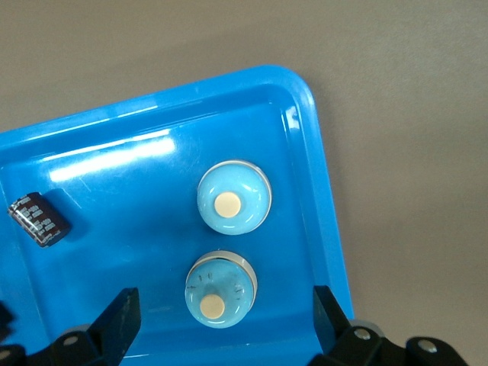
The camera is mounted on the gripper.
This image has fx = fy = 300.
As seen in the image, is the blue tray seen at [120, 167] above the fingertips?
yes
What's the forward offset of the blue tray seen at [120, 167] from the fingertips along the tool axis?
117 millimetres
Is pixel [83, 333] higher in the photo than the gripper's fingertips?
no
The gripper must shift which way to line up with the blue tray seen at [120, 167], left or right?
left
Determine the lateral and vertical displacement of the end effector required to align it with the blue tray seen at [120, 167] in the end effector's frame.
left by 104 millimetres; up by 62 millimetres
